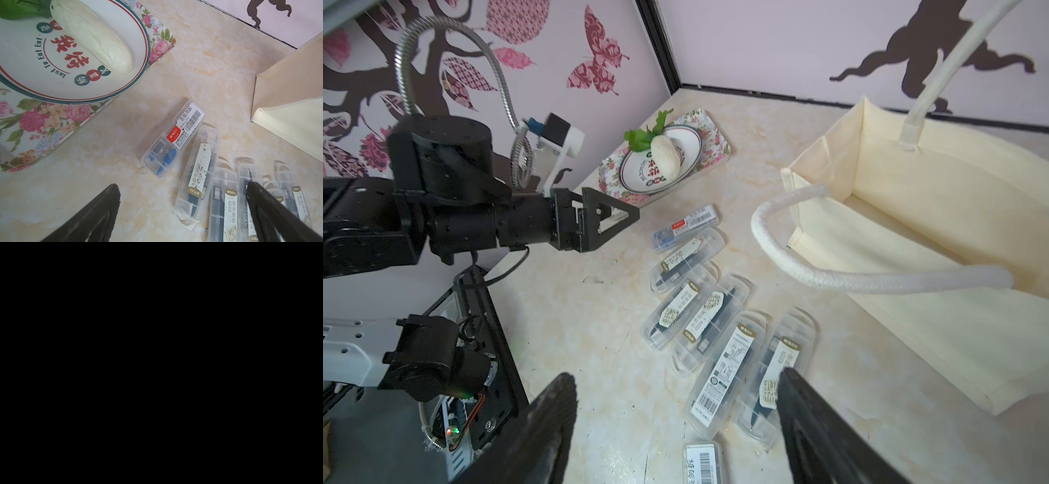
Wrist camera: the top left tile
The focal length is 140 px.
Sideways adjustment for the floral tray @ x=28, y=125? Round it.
My estimate is 19 cm left.
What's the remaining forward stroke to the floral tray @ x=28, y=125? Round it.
That'd be 8 cm.
